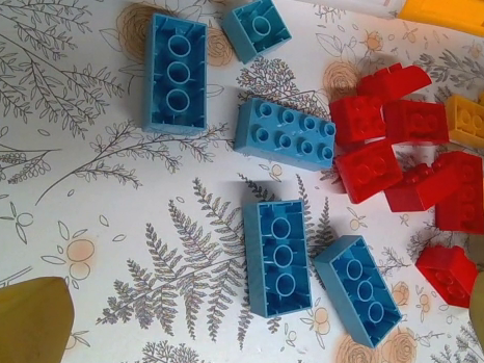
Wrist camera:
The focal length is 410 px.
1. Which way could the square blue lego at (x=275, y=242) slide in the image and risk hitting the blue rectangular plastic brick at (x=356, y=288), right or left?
right
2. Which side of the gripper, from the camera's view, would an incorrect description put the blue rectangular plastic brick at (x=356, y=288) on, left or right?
left
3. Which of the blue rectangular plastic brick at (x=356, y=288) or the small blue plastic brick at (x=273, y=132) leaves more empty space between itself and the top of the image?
the blue rectangular plastic brick
